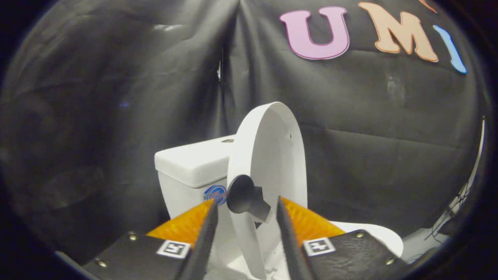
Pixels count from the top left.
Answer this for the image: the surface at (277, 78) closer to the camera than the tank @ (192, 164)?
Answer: No
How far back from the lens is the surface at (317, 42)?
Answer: Maybe 58.2 centimetres.
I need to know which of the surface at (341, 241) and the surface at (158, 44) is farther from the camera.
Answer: The surface at (158, 44) is the farther one.
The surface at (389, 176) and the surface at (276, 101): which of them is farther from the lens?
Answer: The more distant is the surface at (276, 101).
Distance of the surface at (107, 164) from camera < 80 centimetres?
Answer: Yes
